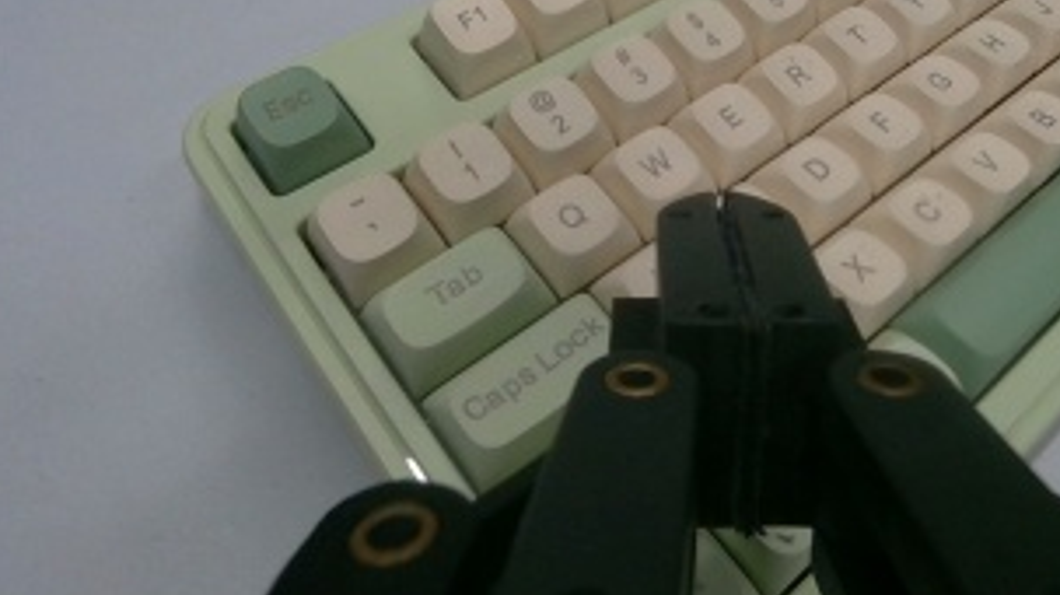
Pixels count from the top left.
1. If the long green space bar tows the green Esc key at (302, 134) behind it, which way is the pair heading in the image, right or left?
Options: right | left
right
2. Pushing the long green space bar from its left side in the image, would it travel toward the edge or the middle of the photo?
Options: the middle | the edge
the edge
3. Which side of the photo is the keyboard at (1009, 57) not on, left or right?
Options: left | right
left
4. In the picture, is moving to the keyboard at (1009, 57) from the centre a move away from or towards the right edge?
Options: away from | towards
towards
